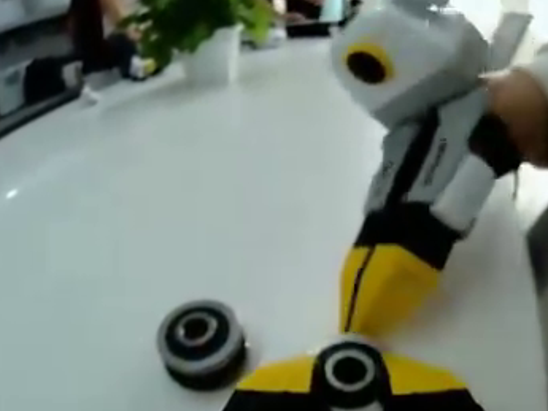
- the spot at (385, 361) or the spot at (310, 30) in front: The spot at (385, 361).
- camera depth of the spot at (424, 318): 15.3 centimeters.
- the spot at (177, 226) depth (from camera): 25.5 centimeters.
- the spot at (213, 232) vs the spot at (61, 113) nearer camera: The spot at (213, 232).
